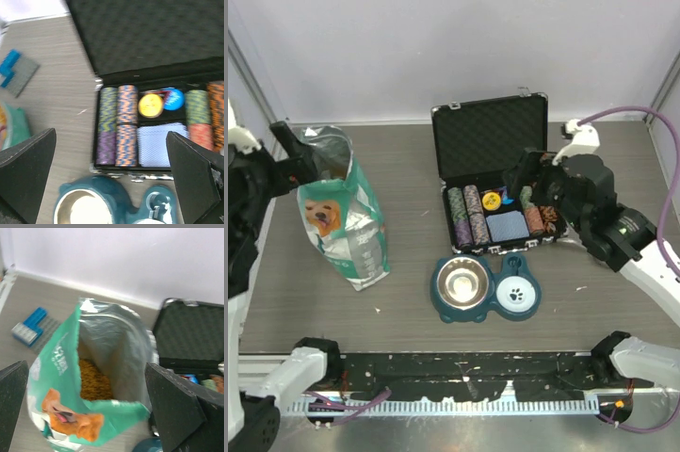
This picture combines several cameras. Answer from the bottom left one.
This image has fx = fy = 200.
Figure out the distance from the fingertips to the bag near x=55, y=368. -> 141 mm
